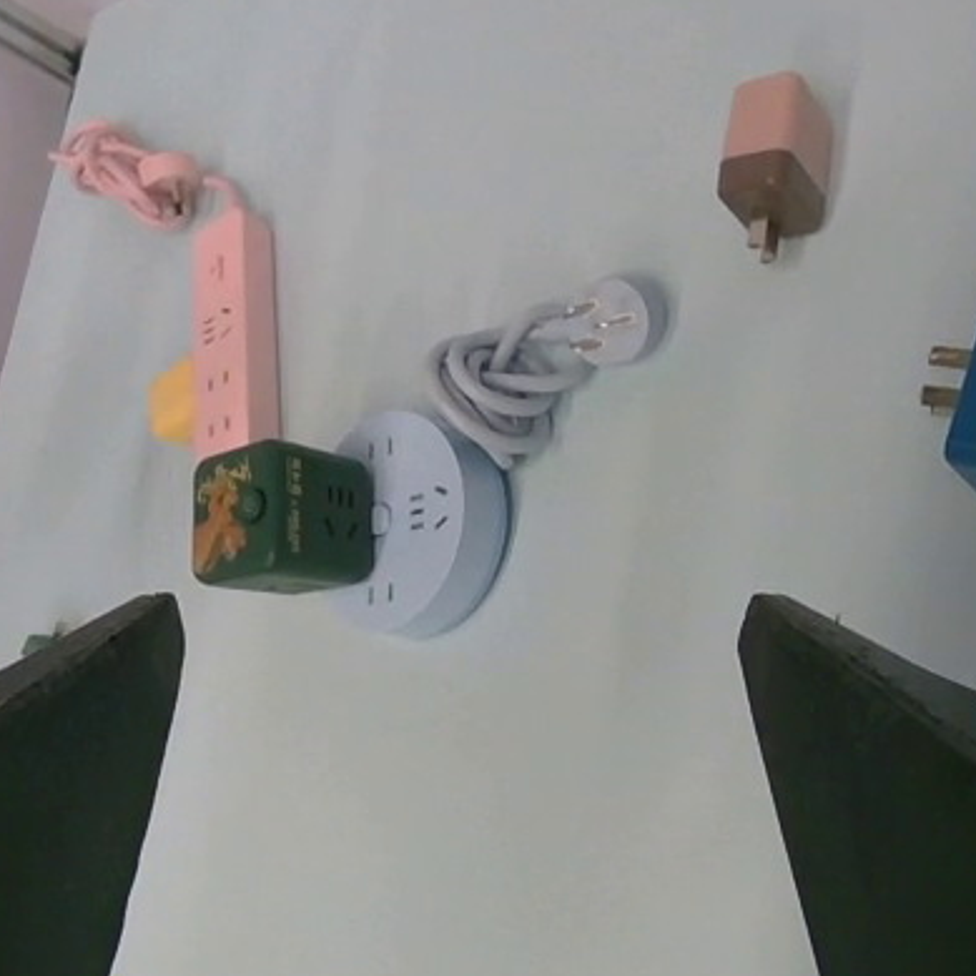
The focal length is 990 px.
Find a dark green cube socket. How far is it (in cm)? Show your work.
Position in the image: (279, 508)
Edge pixels: (194, 516), (370, 516)
Size in the image = 370 - 194 = 176 px
Physical size ≈ 7.8 cm
Depth = focal length · physical size / size in the image = 990 · 7.8 / 176 = 43.9 cm
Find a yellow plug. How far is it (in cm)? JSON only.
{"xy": [174, 387], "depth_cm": 59.2}
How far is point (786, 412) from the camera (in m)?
0.357
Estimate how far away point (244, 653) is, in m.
0.518
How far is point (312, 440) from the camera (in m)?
0.525
